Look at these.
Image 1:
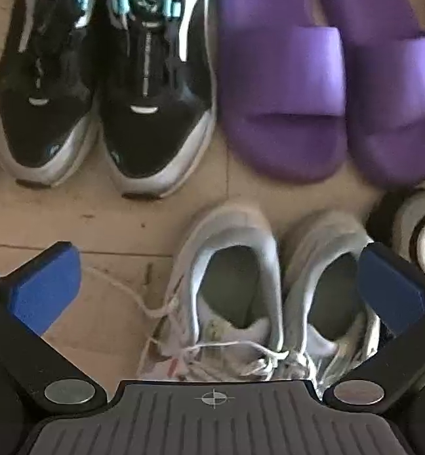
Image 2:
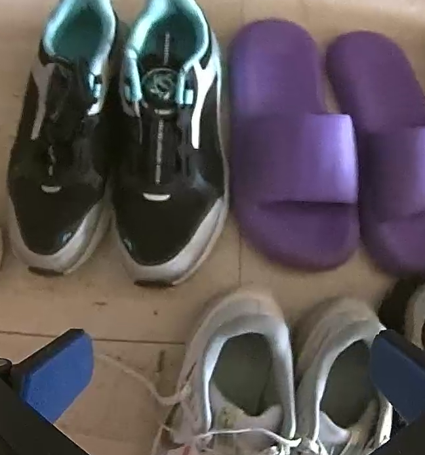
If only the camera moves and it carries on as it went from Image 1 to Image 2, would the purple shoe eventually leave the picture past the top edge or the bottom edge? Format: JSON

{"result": "the bottom edge"}

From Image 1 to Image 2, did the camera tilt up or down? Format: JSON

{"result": "up"}

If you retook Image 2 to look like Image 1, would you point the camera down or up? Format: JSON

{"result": "down"}

